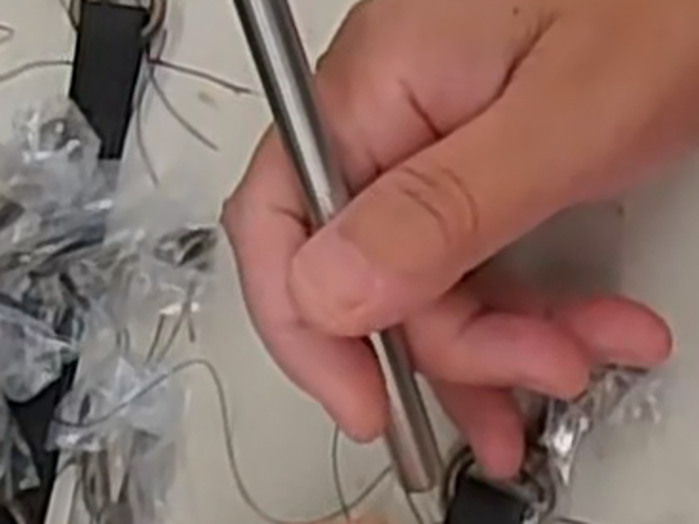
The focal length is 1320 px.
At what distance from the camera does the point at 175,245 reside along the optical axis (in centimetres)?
28.8

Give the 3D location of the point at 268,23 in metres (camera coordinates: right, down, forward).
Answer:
(-0.014, -0.040, 0.219)

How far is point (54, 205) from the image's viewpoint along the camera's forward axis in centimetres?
29.1

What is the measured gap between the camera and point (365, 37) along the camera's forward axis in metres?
0.238

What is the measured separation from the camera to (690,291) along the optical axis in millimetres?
299

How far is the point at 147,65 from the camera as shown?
32.0 centimetres

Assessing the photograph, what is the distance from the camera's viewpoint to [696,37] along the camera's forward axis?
238mm

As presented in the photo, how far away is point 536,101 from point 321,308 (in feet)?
0.171

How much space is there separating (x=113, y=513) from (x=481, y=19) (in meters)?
0.128

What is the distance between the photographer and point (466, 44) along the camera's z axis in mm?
233

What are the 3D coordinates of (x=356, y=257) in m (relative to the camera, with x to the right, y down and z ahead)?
(0.001, -0.001, 0.227)

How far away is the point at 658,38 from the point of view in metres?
0.236

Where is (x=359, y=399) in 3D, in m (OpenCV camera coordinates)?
(0.002, 0.025, 0.241)

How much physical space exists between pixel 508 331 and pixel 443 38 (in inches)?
2.26

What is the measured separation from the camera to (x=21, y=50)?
321 mm
